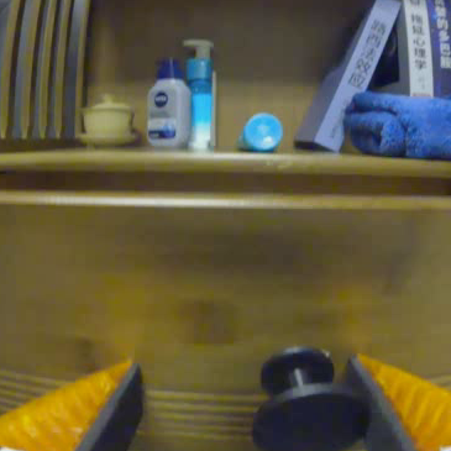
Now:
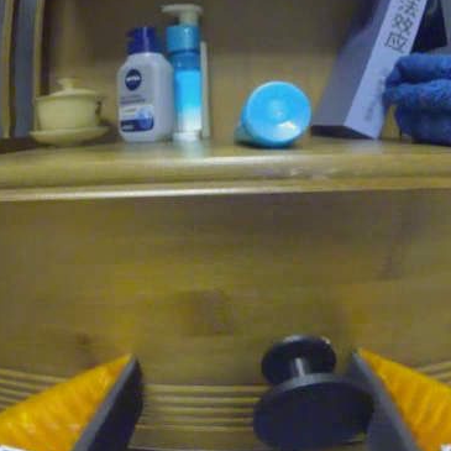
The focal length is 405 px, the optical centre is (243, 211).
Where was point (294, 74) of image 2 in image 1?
[283, 101]
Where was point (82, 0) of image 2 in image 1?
[117, 28]
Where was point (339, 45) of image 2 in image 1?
[319, 78]
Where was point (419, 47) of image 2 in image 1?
[373, 84]
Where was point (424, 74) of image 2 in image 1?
[365, 107]
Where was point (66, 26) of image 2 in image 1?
[103, 49]
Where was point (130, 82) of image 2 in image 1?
[158, 101]
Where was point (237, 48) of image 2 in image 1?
[241, 77]
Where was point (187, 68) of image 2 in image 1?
[201, 92]
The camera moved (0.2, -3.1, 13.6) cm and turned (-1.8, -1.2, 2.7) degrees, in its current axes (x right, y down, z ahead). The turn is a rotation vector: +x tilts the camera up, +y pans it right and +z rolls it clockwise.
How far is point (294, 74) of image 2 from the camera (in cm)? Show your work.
Same point in image 1: (283, 101)
Lens distortion: too large to triangulate
Estimated depth ≈ 47.2 cm
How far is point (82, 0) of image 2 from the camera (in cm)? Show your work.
Same point in image 1: (117, 28)
Lens distortion: too large to triangulate
Estimated depth ≈ 43.6 cm
